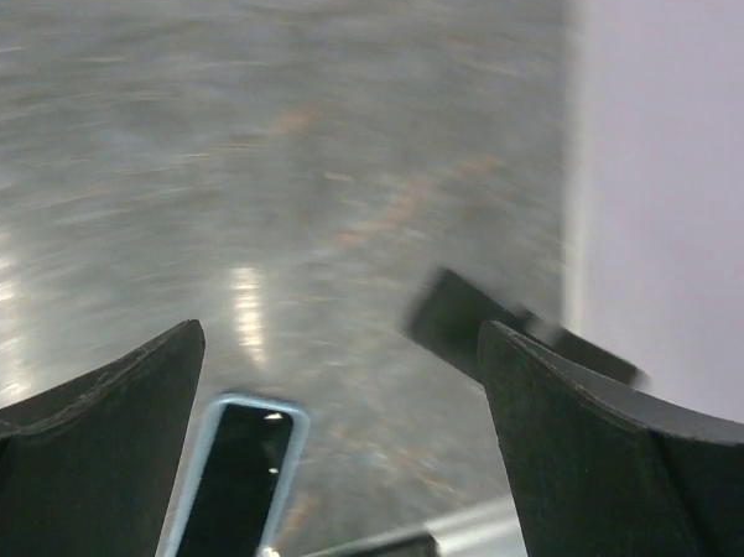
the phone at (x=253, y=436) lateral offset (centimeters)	left 7.1
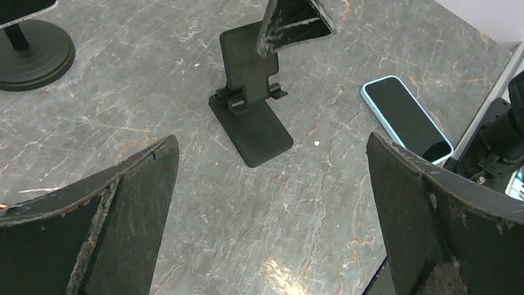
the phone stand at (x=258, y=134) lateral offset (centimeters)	left 2.1
